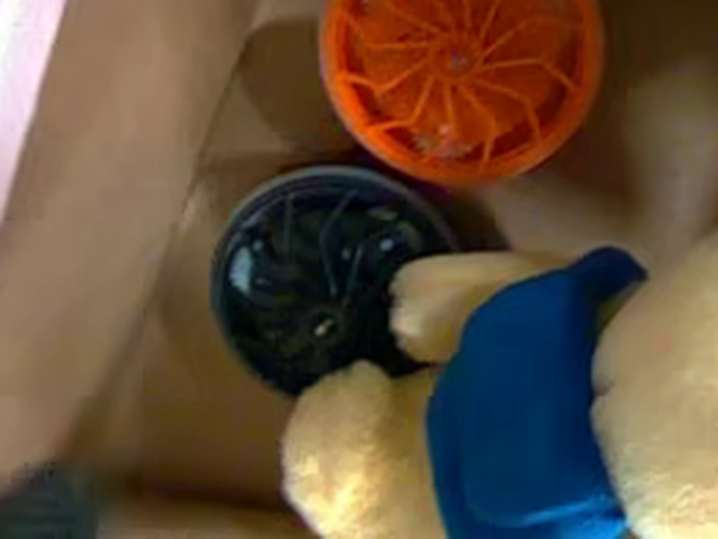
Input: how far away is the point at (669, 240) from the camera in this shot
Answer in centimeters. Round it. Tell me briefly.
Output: Looks like 19 cm.
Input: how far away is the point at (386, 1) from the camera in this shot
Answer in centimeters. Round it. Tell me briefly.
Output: Looks like 16 cm.
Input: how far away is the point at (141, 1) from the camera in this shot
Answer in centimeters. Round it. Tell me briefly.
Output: Looks like 13 cm.
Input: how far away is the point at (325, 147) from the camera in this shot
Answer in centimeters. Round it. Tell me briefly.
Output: Looks like 20 cm.
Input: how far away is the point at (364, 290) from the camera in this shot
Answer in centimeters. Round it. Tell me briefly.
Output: Looks like 18 cm.
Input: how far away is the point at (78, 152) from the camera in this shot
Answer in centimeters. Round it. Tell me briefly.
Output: Looks like 13 cm.
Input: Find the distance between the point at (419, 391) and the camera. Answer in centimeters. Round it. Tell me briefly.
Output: Roughly 17 cm.
